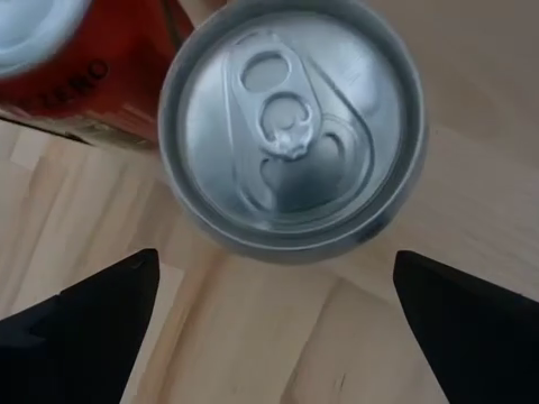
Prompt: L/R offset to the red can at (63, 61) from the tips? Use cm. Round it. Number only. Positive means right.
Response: -5

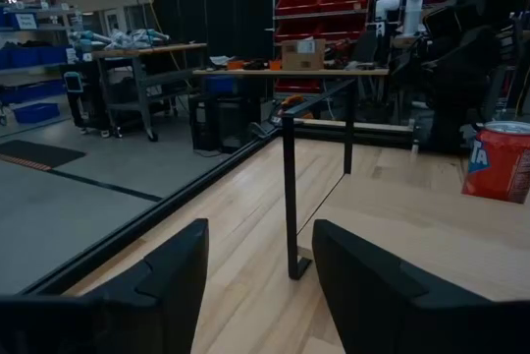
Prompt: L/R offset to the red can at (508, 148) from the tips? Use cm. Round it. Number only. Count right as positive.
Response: +30

